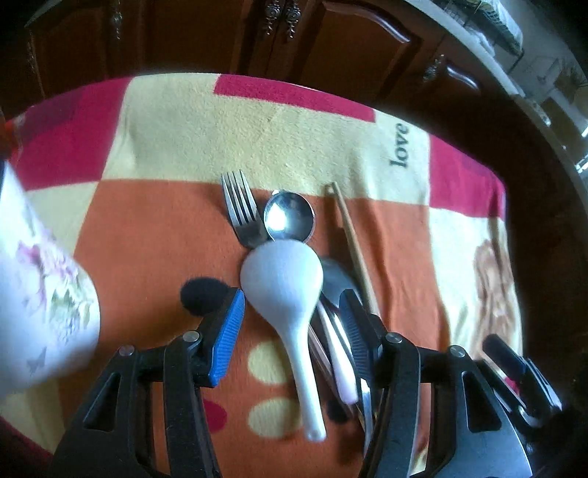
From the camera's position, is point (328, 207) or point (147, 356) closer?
point (147, 356)

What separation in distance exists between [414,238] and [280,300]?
0.516ft

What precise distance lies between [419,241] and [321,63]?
51.1cm

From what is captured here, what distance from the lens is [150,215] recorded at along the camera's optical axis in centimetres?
15.0

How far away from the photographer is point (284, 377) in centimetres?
13.0

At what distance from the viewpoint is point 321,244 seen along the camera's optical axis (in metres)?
0.180

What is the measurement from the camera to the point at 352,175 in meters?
0.202

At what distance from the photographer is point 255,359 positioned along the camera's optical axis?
5.18 inches

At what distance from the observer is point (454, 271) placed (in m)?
0.212

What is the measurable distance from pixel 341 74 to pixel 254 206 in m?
0.534

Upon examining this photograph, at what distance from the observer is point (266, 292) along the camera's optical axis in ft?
0.453

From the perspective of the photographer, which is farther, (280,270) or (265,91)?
(265,91)

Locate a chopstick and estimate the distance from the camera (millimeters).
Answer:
(352,250), 180 millimeters

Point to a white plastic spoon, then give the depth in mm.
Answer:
(283, 283), 137 mm

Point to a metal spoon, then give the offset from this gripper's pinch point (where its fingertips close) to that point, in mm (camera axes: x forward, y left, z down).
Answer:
[290,217], offset (38, 0, -52)

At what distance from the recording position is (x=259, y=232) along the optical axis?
0.541 feet

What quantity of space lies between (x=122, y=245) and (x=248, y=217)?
10.2cm

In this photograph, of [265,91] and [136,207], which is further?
[265,91]

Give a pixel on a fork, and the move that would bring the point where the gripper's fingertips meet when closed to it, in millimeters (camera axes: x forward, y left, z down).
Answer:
(239, 209), offset (37, 38, -58)

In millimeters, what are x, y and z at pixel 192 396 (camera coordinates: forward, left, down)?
(50, 29, 46)

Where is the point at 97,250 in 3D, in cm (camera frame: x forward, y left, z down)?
(12.7, 14.9, 0.8)
